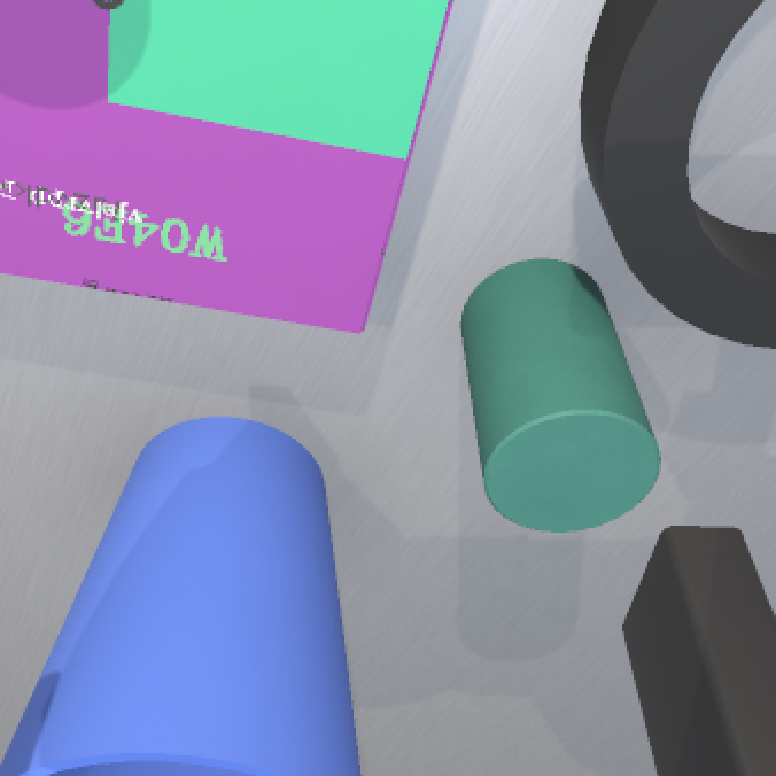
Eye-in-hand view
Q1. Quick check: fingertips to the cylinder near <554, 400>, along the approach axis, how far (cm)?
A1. 6.1 centimeters

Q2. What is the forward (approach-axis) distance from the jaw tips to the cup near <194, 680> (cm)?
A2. 2.0 centimeters

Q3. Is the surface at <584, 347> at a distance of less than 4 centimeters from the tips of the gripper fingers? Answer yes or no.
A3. no

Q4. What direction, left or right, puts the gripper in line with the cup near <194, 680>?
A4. left

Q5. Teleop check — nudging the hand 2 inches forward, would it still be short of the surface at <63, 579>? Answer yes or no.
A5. yes

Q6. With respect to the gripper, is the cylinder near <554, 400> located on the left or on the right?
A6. right

